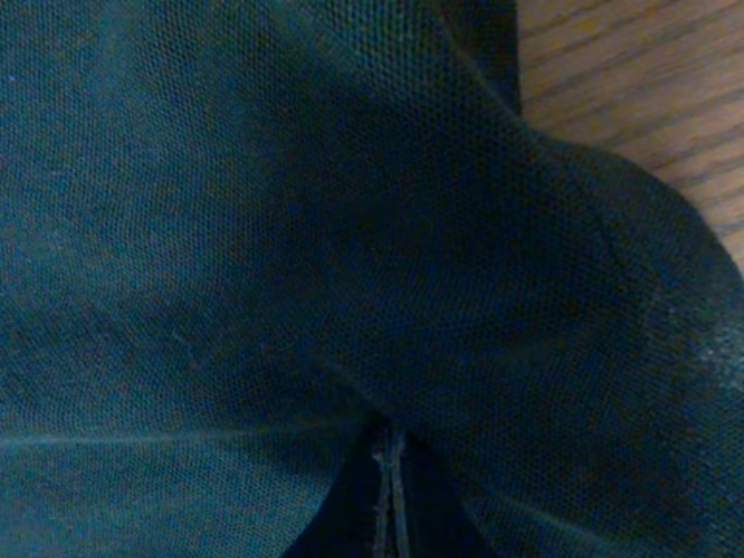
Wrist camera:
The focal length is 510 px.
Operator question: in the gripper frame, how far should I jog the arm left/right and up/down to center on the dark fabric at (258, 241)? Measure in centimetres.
2.3 centimetres to the left; 4.0 centimetres up.
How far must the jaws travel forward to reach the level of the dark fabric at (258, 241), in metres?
0.011 metres.
